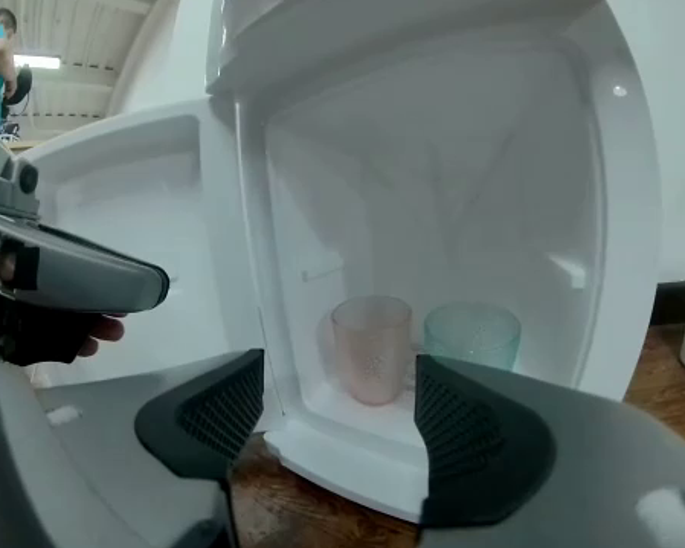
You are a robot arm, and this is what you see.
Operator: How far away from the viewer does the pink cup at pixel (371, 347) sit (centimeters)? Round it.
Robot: approx. 20 centimeters
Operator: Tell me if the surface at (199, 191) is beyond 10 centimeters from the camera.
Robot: yes
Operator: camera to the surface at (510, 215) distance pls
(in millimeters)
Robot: approx. 224 millimeters
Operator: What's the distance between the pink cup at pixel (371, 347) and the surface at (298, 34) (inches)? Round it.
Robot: approx. 10 inches
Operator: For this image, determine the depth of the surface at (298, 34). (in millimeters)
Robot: approx. 98 millimeters
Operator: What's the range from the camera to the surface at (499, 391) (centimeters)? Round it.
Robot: approx. 5 centimeters
